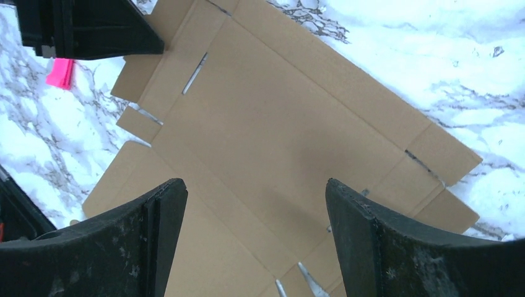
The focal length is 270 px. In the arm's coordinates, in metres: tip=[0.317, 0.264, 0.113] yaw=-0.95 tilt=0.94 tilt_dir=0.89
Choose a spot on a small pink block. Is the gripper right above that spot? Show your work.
Small pink block: pixel (59, 77)
Where the gripper would land: (296, 172)
Gap right in the picture ≈ -0.299 m
Gap up in the picture ≈ 0.115 m
Picture right, in the arm's axes = (cos(yaw), sin(yaw)) = (cos(-0.95), sin(-0.95)) = (0.582, -0.813)
Picture up, in the arm's axes = (-sin(yaw), cos(yaw)) = (0.813, 0.582)
Move = gap right × picture right + gap up × picture up = -0.299 × (0.582, -0.813) + 0.115 × (0.813, 0.582) = (-0.081, 0.310) m
Goal = tip + move = (0.317, 0.264) + (-0.081, 0.310) = (0.236, 0.574) m
Length of the move = √((-0.081)² + 0.310²) = 0.320 m
Lined up (within 0.02 m)? 0.320 ≥ 0.02, so no
